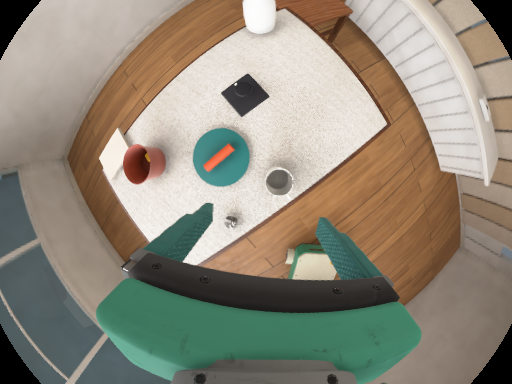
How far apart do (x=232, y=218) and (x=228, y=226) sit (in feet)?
0.093

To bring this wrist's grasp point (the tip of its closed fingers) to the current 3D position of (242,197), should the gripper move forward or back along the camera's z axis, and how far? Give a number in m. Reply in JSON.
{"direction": "forward", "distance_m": 0.335}

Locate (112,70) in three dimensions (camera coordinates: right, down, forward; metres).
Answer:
(-1.542, -1.306, 1.072)

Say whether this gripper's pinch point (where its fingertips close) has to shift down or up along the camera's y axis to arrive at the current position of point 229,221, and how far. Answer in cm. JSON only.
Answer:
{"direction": "down", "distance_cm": 5.8}

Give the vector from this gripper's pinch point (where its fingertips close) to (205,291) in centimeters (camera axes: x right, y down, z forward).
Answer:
(-3.2, 0.5, -14.7)

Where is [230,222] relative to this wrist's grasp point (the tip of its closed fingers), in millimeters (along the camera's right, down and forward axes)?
(-91, 61, 322)

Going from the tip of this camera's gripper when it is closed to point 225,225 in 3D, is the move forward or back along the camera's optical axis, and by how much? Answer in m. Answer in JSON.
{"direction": "forward", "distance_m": 0.326}

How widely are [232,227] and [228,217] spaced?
0.111ft

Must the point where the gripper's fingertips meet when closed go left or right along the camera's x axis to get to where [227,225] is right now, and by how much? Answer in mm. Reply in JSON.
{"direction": "left", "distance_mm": 101}

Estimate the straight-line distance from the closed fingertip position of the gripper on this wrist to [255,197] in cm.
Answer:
33.3

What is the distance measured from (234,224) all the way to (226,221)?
0.027 meters

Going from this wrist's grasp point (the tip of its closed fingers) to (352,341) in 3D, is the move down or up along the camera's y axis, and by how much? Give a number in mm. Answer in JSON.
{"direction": "down", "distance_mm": 16}

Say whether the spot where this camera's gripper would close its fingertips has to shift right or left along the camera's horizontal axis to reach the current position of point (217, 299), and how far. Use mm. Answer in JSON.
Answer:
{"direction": "left", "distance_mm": 26}

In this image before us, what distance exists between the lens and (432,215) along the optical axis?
1.237 m

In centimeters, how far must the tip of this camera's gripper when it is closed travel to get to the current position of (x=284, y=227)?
118.6

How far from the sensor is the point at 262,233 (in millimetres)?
1367

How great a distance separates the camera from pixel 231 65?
0.452 m

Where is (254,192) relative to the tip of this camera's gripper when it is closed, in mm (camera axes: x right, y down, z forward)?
(-17, -32, 329)

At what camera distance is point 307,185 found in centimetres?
52.0

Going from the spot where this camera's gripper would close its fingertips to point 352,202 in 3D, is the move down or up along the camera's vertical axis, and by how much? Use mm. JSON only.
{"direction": "down", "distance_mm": 53}
